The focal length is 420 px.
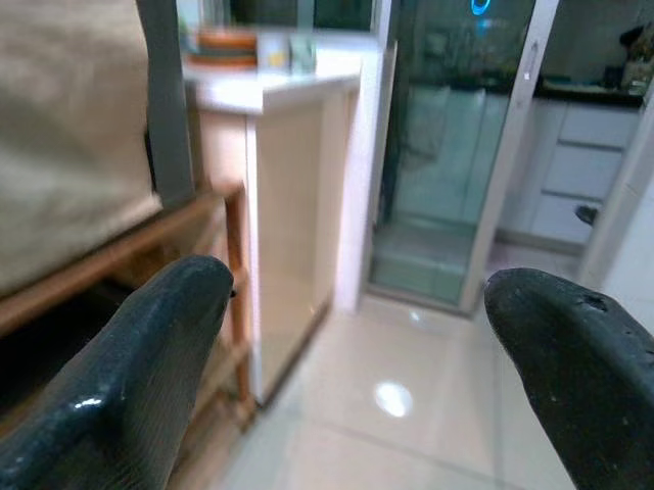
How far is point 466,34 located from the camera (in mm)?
1152

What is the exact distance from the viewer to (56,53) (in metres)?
0.390

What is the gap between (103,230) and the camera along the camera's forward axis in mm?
486

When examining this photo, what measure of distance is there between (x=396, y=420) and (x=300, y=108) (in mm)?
793

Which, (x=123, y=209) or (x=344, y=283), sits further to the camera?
(x=344, y=283)

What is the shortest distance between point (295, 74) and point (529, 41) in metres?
0.632

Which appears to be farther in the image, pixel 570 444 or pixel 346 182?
pixel 346 182

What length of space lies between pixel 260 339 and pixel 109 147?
55.0 centimetres

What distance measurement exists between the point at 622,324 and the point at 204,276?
77 mm

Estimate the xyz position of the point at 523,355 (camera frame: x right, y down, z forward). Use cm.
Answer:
(4.2, 2.4, 8.8)

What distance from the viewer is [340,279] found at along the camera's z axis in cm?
138.9

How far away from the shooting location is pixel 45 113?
15.61 inches

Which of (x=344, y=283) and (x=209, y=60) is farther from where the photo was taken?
(x=344, y=283)

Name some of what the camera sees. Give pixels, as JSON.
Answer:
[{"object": "counter", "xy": [277, 92]}]

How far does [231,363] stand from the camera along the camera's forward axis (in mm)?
871

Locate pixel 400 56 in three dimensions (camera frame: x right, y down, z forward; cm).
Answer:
(21.9, -54.5, 122.1)

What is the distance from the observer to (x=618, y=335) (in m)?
0.066

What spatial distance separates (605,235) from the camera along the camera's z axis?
118.2 centimetres
